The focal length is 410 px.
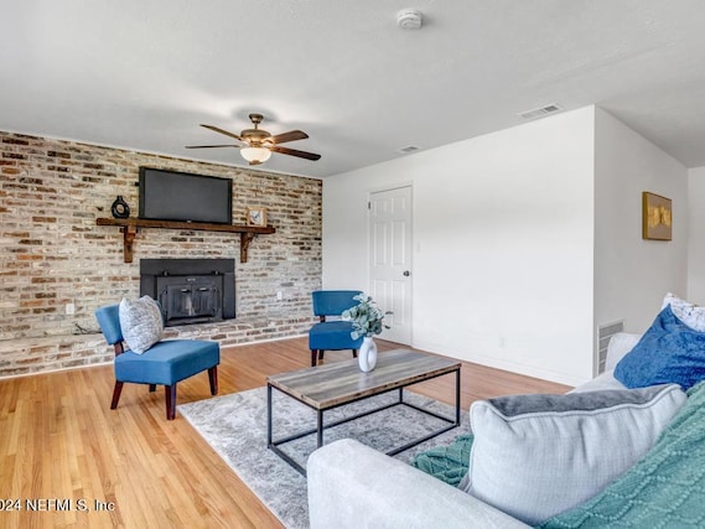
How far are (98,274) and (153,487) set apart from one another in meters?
3.43

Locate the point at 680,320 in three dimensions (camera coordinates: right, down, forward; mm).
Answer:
(1608, 273, 1958)

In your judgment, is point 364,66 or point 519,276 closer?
point 364,66

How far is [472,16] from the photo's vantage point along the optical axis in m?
2.15

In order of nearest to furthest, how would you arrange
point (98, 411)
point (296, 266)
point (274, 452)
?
point (274, 452), point (98, 411), point (296, 266)

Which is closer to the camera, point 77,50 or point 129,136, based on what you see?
point 77,50

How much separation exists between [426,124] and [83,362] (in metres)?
4.16

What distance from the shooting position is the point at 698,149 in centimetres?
468

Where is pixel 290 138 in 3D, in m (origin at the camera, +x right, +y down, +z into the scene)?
(-0.50, -1.02, 3.37)

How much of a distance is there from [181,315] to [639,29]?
5.13 meters

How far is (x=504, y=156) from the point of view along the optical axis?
4.04 m

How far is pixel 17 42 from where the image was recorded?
253cm

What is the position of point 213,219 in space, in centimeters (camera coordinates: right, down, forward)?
(-180, -58, 547)

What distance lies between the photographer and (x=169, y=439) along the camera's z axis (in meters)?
2.61

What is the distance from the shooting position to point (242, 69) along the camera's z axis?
9.29 ft

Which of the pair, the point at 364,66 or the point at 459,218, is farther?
the point at 459,218

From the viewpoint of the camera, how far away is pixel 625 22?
2179 mm

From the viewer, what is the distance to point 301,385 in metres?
2.28

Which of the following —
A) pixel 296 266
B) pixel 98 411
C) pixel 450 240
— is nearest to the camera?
pixel 98 411

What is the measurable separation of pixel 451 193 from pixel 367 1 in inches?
109

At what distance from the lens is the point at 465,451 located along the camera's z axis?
133 cm

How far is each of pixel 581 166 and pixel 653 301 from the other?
207cm

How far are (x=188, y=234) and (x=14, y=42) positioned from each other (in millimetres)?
2976
